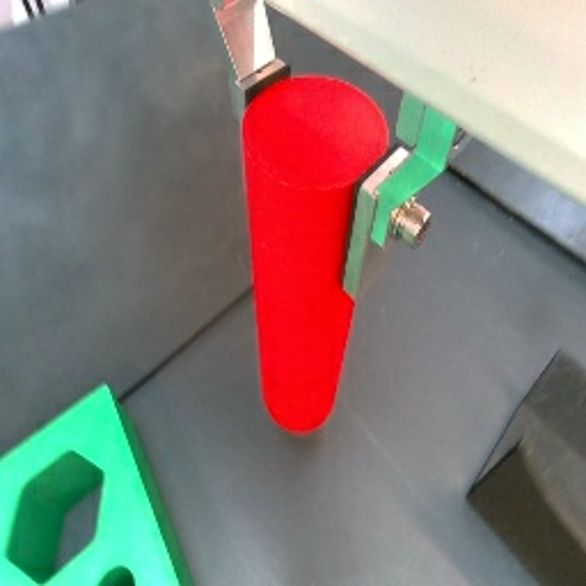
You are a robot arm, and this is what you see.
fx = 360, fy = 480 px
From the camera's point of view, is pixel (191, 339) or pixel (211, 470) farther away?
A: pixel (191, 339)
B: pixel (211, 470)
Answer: A
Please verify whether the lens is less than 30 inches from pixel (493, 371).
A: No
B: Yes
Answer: B
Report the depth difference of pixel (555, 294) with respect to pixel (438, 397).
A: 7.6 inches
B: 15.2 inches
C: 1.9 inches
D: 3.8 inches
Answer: C
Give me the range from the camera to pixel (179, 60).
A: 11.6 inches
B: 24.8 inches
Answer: A
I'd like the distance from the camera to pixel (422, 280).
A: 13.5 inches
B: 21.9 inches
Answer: A
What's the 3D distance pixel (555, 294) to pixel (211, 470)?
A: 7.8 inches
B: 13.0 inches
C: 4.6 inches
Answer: B
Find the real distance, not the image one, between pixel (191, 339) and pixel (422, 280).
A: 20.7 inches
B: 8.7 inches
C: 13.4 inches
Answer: B
